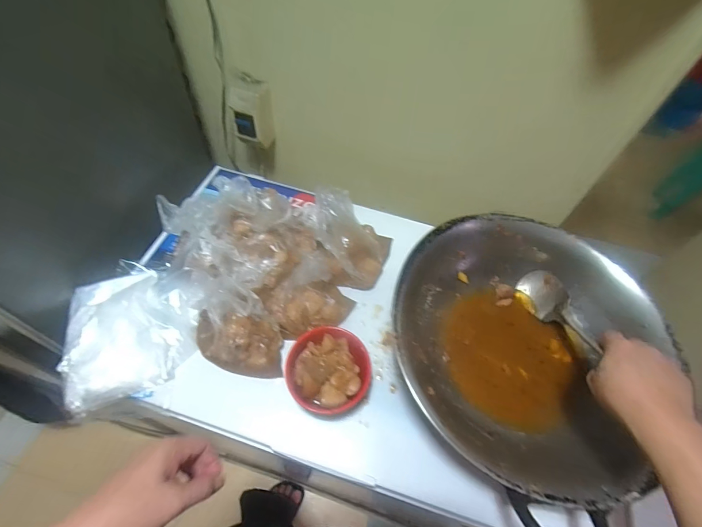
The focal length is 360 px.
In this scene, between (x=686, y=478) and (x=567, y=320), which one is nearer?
(x=686, y=478)

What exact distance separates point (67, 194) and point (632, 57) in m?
0.993

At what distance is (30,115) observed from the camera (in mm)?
574

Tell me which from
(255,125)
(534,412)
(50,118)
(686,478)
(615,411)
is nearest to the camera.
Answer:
(686,478)

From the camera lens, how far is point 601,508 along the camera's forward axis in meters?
0.408

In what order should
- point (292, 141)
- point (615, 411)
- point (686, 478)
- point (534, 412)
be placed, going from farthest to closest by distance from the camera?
point (292, 141)
point (534, 412)
point (615, 411)
point (686, 478)

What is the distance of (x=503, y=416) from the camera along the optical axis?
1.775 ft

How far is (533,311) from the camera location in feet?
2.108

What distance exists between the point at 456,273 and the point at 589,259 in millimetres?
225

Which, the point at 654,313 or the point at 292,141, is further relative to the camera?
the point at 292,141

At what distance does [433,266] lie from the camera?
0.619 metres

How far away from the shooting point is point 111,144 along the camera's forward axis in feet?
2.392

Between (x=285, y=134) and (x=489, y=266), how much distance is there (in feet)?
1.966

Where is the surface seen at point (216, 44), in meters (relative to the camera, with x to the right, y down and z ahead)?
(-0.265, -0.433, 0.705)

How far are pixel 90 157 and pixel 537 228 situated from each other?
33.72 inches

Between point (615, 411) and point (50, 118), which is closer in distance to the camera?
point (615, 411)

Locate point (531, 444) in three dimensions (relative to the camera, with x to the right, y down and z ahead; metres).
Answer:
(0.254, 0.254, 0.503)

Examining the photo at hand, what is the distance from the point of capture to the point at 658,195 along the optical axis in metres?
1.972

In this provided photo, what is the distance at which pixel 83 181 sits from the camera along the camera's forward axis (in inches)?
27.25

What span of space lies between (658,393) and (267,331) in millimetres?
511

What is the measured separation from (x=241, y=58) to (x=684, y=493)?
93.9 cm

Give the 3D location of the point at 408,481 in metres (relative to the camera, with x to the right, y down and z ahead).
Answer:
(0.090, 0.341, 0.559)

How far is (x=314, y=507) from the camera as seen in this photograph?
114.2 cm
